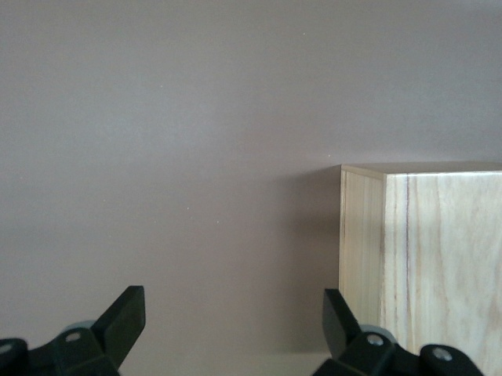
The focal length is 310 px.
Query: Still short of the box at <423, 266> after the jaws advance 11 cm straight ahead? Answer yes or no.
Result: Yes.
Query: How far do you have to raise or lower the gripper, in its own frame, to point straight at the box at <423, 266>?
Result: 6.2 cm down.
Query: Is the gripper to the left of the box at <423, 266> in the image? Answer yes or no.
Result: Yes.
